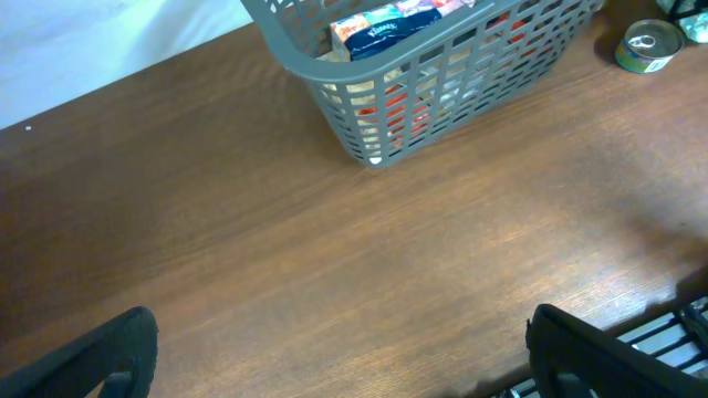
**Give me the depth of the container at (x=396, y=97). Reply in plain English.**
Maybe 379 millimeters.

**Is the container at (x=396, y=97) sitting left or right of the fingertips? Reply in plain English.**
Right, as far as I can tell.

